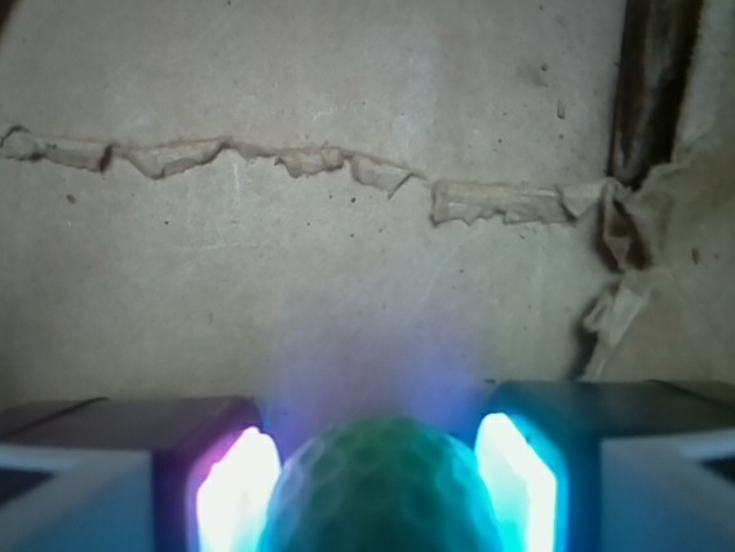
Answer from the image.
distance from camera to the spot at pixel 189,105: 6.3 centimetres
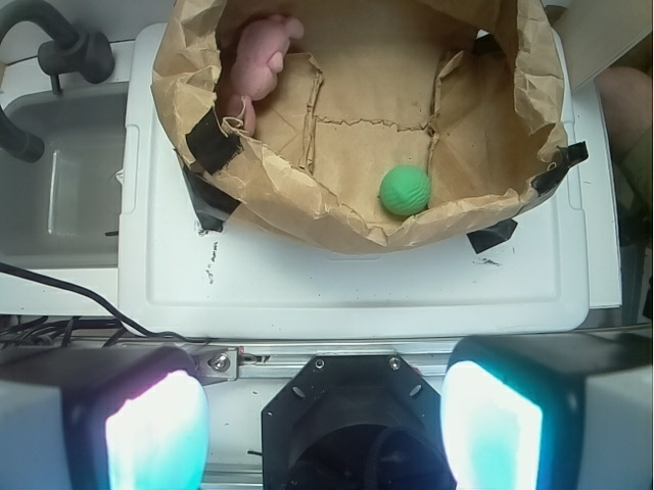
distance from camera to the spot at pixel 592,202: 28.8 centimetres
